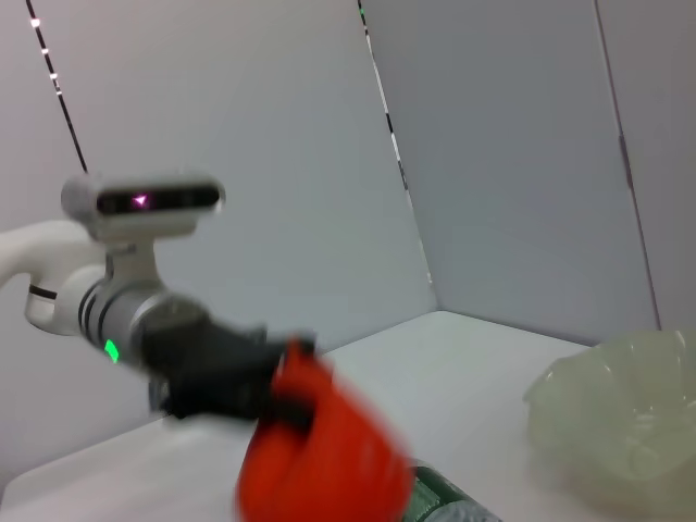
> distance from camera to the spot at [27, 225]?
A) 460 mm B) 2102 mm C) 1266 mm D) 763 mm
D) 763 mm
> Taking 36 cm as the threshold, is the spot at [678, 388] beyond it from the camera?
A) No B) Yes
B) Yes
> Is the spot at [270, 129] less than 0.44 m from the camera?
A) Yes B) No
B) No
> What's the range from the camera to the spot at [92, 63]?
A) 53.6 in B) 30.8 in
B) 30.8 in
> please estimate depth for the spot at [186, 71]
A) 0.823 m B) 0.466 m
A) 0.823 m
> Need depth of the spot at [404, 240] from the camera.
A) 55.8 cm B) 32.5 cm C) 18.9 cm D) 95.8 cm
D) 95.8 cm
